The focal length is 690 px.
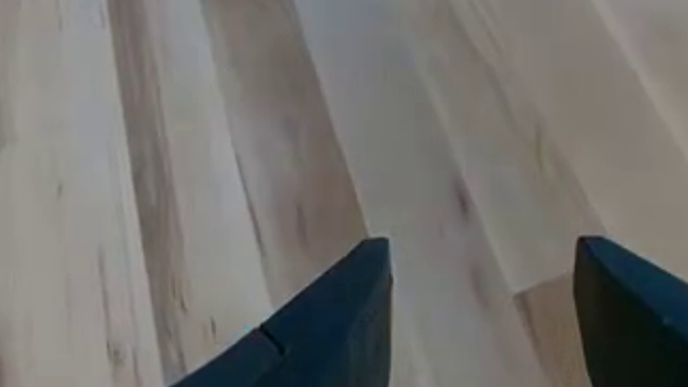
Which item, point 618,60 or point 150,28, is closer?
point 618,60

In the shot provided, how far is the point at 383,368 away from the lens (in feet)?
0.309

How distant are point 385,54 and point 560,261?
124 mm

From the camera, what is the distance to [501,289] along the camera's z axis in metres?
0.263

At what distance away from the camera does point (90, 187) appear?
30.9 cm

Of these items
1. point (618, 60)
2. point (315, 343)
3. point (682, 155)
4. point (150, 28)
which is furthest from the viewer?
point (150, 28)

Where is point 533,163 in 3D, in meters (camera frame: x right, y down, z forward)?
(0.079, -0.013, 0.283)

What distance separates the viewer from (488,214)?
0.276 m

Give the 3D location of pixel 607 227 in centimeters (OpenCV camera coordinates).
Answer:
(10.5, 1.4, 26.6)

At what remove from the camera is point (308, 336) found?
7.4 centimetres

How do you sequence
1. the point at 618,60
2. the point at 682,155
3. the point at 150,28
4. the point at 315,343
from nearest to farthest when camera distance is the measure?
1. the point at 315,343
2. the point at 682,155
3. the point at 618,60
4. the point at 150,28

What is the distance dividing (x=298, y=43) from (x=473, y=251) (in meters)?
0.130

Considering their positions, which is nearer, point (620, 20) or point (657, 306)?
point (657, 306)

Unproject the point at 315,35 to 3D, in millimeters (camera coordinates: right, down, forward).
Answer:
(-13, -75, 327)

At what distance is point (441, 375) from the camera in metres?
0.253

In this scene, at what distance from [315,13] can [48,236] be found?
0.152m

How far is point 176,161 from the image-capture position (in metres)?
0.309

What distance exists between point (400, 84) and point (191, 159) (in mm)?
97

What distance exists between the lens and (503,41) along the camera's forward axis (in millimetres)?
311

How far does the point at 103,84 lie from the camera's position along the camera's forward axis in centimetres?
33.2

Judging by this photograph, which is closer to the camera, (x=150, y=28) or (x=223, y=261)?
(x=223, y=261)

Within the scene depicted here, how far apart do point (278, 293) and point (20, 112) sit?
15.4 centimetres

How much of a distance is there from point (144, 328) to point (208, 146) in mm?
80
